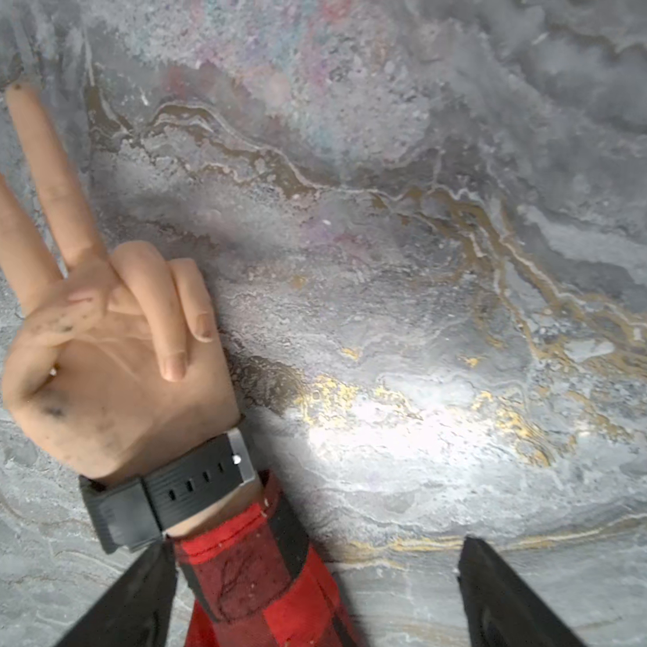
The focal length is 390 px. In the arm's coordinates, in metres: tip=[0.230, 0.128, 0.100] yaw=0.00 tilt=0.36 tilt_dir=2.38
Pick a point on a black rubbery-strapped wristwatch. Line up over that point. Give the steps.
Black rubbery-strapped wristwatch: at (166, 496)
Spot straight below the gripper: (377, 412)
Error right in the image ≈ -0.077 m
Error up in the image ≈ -0.022 m
Image right, in the arm's axes = (cos(yaw), sin(yaw)) = (cos(0.00), sin(0.00)) = (1.000, 0.000)
Image up, in the arm's axes = (-sin(yaw), cos(yaw)) = (0.000, 1.000)
Move = error right * image right + error up * image up = -0.077 * (1.000, 0.000) + (-0.022) * (0.000, 1.000) = (-0.077, -0.022) m
Goal = tip + move = (0.230, 0.128) + (-0.077, -0.022) = (0.153, 0.106) m
Length of the move = sqrt((-0.077)^2 + (-0.022)^2) = 0.080 m
Lined up already (within 0.02 m)? 0.080 >= 0.02, so no
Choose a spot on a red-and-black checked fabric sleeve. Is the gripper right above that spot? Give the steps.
Red-and-black checked fabric sleeve: at (263, 604)
Spot straight below the gripper: (377, 412)
Error right in the image ≈ -0.044 m
Error up in the image ≈ -0.080 m
Image right, in the arm's axes = (cos(yaw), sin(yaw)) = (cos(0.00), sin(0.00)) = (1.000, 0.000)
Image up, in the arm's axes = (-sin(yaw), cos(yaw)) = (0.000, 1.000)
Move = error right * image right + error up * image up = -0.044 * (1.000, 0.000) + (-0.080) * (0.000, 1.000) = (-0.044, -0.080) m
Goal = tip + move = (0.230, 0.128) + (-0.044, -0.080) = (0.186, 0.048) m
Length of the move = sqrt((-0.044)^2 + (-0.080)^2) = 0.091 m
Lined up (within 0.02 m)? 0.091 >= 0.02, so no
